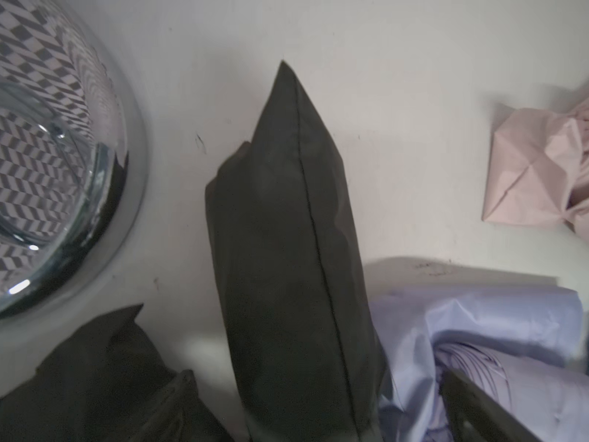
Question: Tell me the distance between the smooth black sleeve at (288, 248) and the surface at (388, 281). [meters] Just the number.
Answer: 0.083

Question: Is the surface at (560, 83) further away from the camera than the smooth black sleeve at (288, 248)? Return a boolean.
Answer: True

Question: How far apart are the surface at (584, 327) and the surface at (449, 116) in real space, point to point, in meters? Just the number.
Answer: 0.185

Question: Let me know the depth of the surface at (184, 63). [meters] Just the number.
Answer: 0.141

Question: What distance is the surface at (584, 327) from the camera at, in meters? Just the number.
Answer: 0.174

Question: Checking: how far is the surface at (431, 194) from my camera right now, in meters? Just the number.
Answer: 0.160

Question: Say the depth of the surface at (449, 116). [meters] Just the number.
Answer: 0.169

